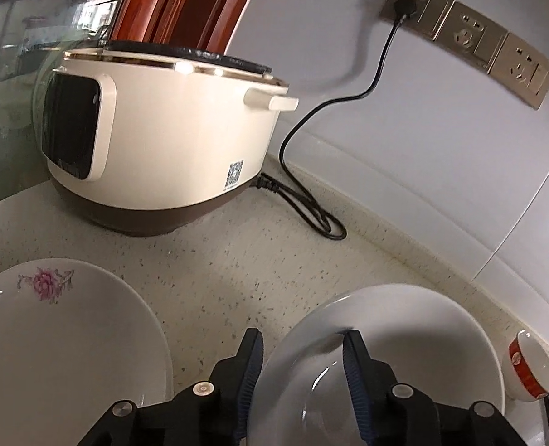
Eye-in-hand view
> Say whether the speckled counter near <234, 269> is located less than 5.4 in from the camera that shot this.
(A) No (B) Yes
A
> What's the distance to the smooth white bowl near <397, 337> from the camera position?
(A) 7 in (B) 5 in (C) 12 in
B
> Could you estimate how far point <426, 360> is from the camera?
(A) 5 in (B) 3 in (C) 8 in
A
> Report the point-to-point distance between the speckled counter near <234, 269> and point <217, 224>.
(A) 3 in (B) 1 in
A
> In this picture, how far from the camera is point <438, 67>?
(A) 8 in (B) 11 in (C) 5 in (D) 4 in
B
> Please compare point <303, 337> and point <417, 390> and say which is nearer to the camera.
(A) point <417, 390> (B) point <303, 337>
A
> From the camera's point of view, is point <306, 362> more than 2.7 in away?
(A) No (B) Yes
B
